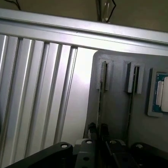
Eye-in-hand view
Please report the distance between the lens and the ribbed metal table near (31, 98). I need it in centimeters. I'd estimate 21.3 centimeters.
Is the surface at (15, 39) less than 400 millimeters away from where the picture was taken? Yes.
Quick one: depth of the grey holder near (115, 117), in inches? I'd say 7.5 inches.
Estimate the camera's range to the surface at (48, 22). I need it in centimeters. 20.7 centimeters.
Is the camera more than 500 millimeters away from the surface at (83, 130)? No.
